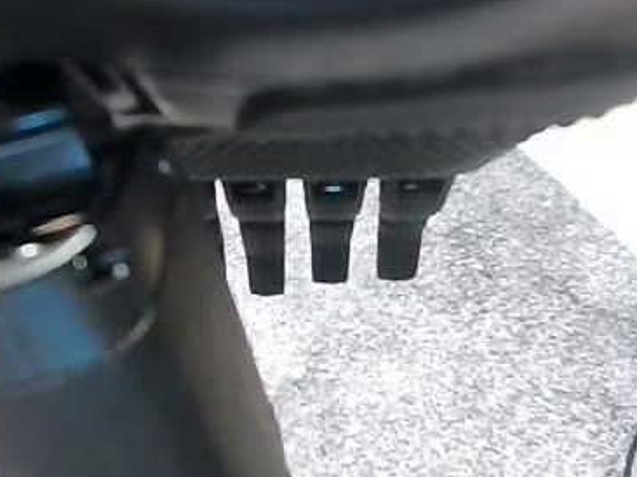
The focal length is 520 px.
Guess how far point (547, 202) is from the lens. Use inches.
approximately 21.0 inches
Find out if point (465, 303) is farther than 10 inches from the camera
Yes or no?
yes
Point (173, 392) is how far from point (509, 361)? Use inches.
approximately 16.8 inches
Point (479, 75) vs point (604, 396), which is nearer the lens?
point (479, 75)
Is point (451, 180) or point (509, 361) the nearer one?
point (451, 180)
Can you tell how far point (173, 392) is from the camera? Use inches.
approximately 2.5 inches
